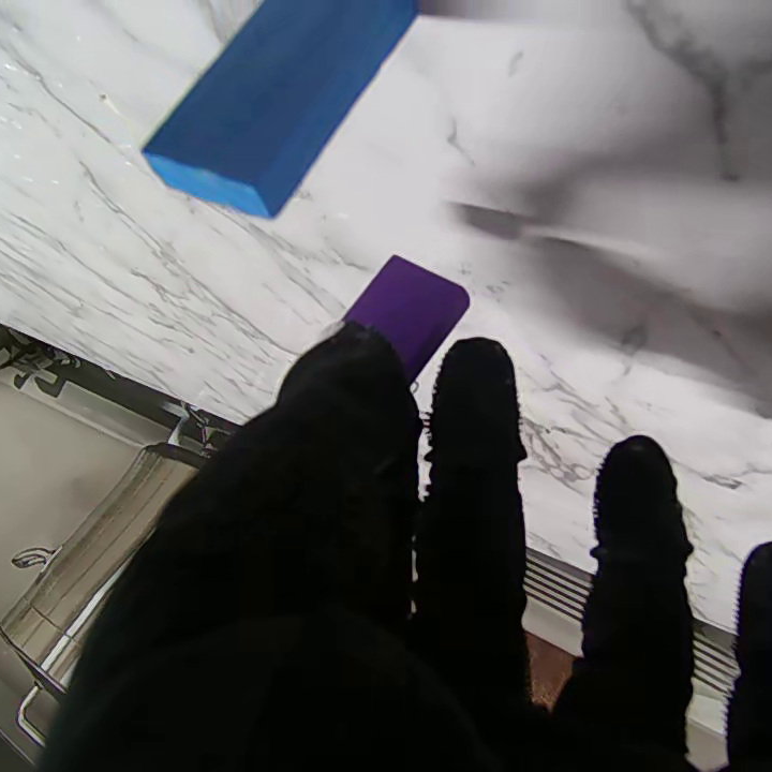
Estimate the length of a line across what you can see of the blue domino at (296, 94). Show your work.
Physical span ≈ 2.0 cm
Opposite edges: (226, 45), (340, 125)
Apparent span = √((340 - 226)² + (125 - 45)²) = 139 px
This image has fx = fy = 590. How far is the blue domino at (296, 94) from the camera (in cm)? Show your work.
Distance = focal length × physical span / apparent span = 590 × 2.0 / 139 = 8.5 cm
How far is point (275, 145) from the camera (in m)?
0.077
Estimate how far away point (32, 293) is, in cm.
45.2
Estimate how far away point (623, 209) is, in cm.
10.9
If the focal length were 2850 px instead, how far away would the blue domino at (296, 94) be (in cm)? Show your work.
Distance = focal length × physical span / apparent span = 2850 × 2.0 / 139 = 41.0 cm
